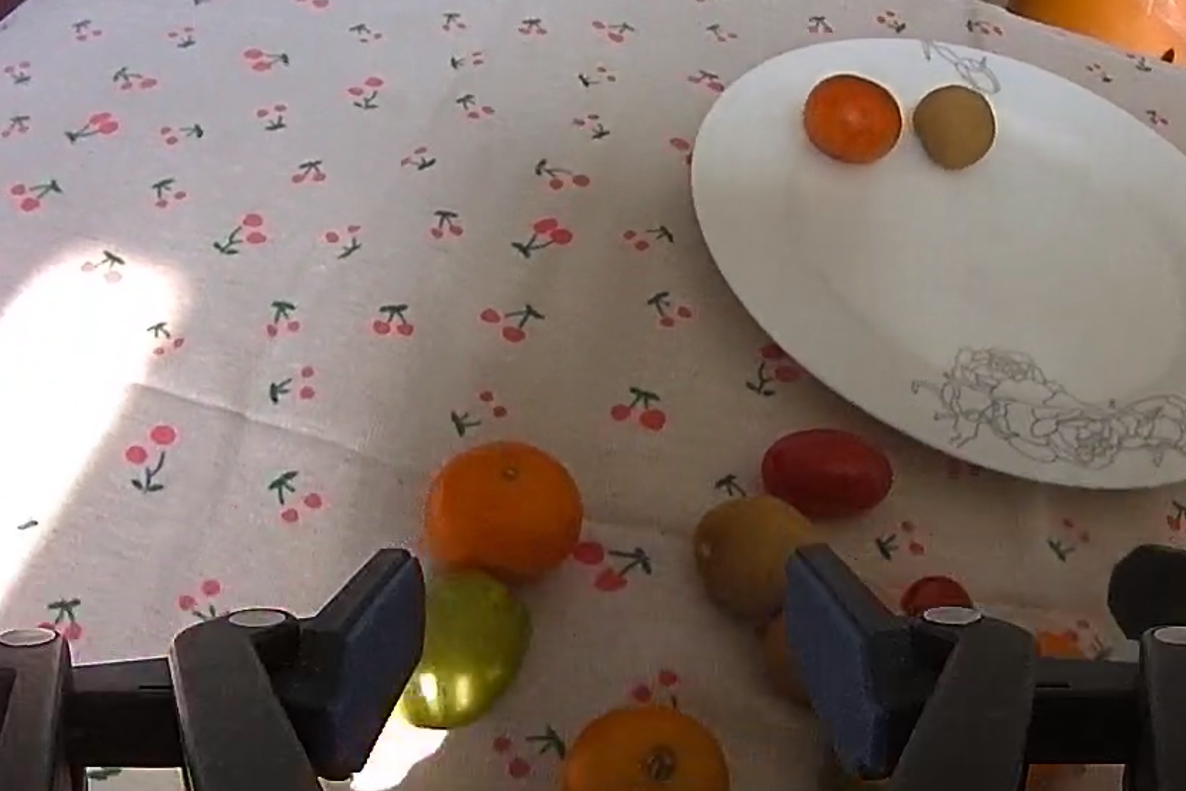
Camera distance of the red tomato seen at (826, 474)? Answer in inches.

approximately 9.6 inches

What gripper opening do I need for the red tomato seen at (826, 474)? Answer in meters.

approximately 0.022 meters

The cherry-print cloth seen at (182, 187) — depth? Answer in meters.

approximately 0.300 meters

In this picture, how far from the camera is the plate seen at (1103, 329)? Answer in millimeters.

approximately 305 millimeters

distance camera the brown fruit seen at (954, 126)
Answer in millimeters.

approximately 343 millimeters

